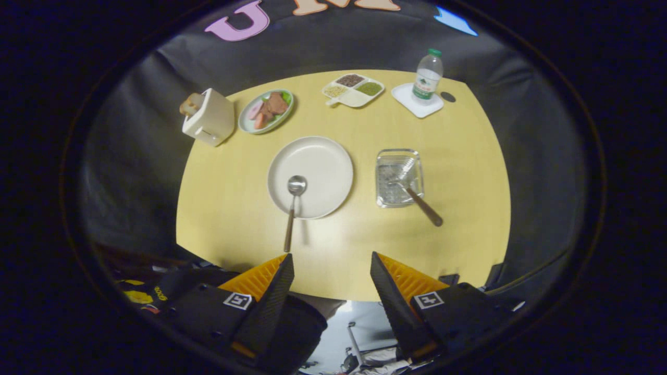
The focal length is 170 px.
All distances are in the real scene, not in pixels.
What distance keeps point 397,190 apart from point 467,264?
280 mm

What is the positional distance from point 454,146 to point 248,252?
0.62 metres

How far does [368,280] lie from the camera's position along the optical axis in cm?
32.1

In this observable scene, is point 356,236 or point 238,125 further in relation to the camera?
point 238,125

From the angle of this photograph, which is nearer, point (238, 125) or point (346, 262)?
point (346, 262)

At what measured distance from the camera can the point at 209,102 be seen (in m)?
0.36

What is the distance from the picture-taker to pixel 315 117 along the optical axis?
0.44 metres

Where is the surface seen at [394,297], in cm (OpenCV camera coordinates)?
(3.5, 7.1, 8.1)

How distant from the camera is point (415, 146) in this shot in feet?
1.20

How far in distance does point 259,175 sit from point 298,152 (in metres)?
0.13

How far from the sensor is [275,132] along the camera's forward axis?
1.473ft

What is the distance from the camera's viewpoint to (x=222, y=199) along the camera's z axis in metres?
0.42

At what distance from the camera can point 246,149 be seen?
0.45 meters

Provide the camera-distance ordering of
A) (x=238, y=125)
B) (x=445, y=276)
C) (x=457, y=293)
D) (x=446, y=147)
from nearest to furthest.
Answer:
(x=457, y=293)
(x=445, y=276)
(x=446, y=147)
(x=238, y=125)

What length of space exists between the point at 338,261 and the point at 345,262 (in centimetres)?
1.4

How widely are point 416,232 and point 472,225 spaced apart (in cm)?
15.6

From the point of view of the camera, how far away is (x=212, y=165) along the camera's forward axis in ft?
1.53

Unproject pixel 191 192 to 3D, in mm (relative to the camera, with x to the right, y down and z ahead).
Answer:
(-533, -9, 460)

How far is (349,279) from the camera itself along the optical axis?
0.33 metres

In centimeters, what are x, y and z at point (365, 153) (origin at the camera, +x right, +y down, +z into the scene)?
(6.8, -10.9, 38.5)

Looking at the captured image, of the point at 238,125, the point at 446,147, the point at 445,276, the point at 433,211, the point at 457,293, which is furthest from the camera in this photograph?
the point at 238,125

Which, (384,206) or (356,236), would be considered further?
(356,236)

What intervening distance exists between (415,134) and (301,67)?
57.7cm
